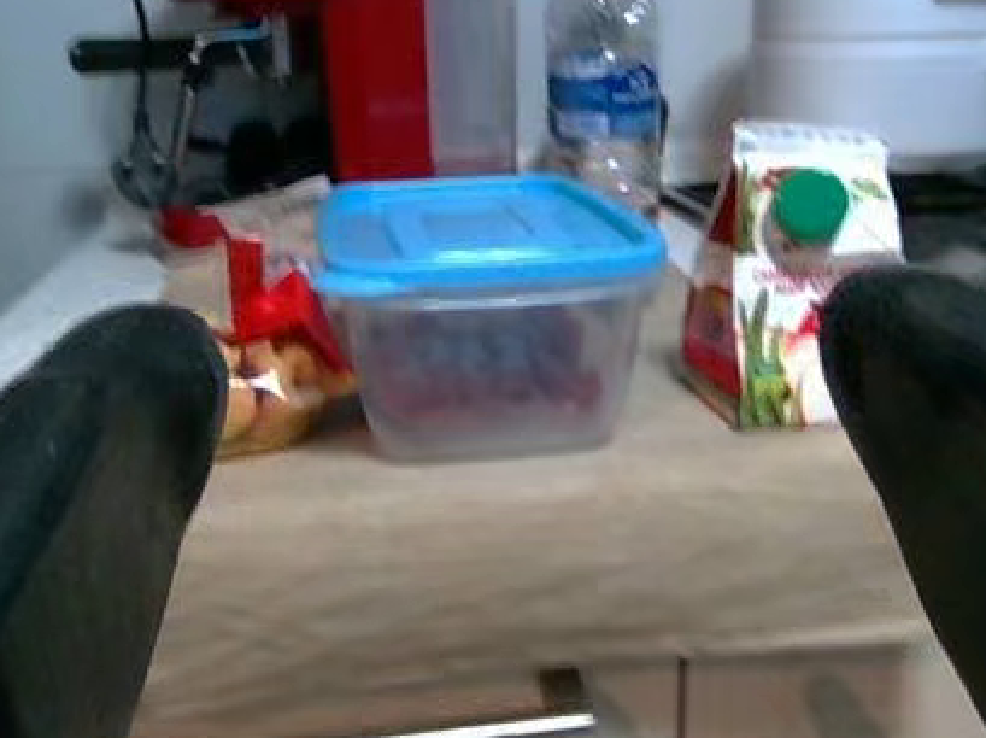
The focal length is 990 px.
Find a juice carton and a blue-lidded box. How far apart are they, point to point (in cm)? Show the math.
Juice carton: pixel (782, 271), depth: about 38.0 cm
Blue-lidded box: pixel (488, 309), depth: about 33.7 cm
Difference in the image plane: about 11.6 cm
Depth difference = 38.0 - 33.7 = 4.3 cm
Straight-line distance = sqrt(difference in the image plane^2 + depth difference^2) = sqrt(11.6^2 + 4.3^2) = 12.4 cm
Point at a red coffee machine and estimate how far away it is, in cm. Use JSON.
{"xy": [331, 6], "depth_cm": 64.1}
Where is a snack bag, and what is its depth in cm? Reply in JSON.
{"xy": [259, 355], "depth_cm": 37.6}
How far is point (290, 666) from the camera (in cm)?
33.6
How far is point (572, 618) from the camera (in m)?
0.342
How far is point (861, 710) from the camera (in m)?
0.405
